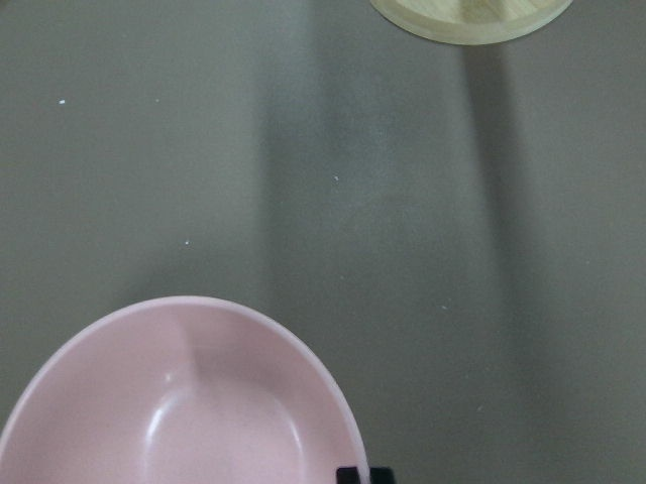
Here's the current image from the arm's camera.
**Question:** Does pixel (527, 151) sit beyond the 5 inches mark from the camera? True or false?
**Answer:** True

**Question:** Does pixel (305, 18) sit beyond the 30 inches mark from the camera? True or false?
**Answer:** False

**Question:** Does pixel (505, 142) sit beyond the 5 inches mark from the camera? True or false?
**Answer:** True

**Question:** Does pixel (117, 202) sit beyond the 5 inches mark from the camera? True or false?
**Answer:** True

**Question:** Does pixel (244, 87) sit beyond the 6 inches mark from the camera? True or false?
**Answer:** True

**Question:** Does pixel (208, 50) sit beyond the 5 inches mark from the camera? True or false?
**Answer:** True

